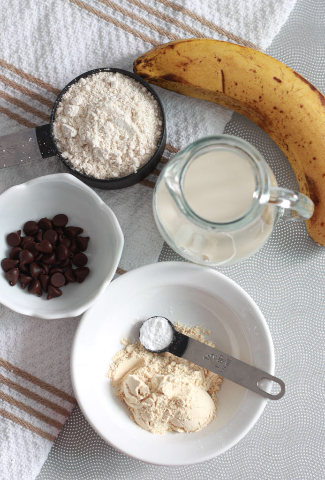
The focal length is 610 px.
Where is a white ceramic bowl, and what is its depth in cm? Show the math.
Position in the image: (186, 309)
Endpoints: (128, 454), (207, 268)
Span in pixels = √((207 − 128)² + (454 − 268)²) = 202 px
Actual span ≈ 15.0 cm
Depth = focal length × actual span / span in pixels = 610 × 15.0 / 202 = 45.3 cm
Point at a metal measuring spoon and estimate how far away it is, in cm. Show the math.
Position in the image: (219, 363)
Endpoints: (141, 326), (283, 393)
Span in pixels = √((283 − 141)² + (393 − 326)²) = 157 px
Actual span ≈ 11.5 cm
Depth = focal length × actual span / span in pixels = 610 × 11.5 / 157 = 44.7 cm
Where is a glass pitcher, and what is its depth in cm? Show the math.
Position in the image: (221, 201)
Endpoints: (153, 202), (310, 199)
Span in pixels = √((310 − 153)² + (202 − 199)²) = 157 px
Actual span ≈ 9.4 cm
Depth = focal length × actual span / span in pixels = 610 × 9.4 / 157 = 36.5 cm
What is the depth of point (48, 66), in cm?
48.9
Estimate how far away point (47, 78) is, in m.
0.489
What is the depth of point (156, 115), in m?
0.456
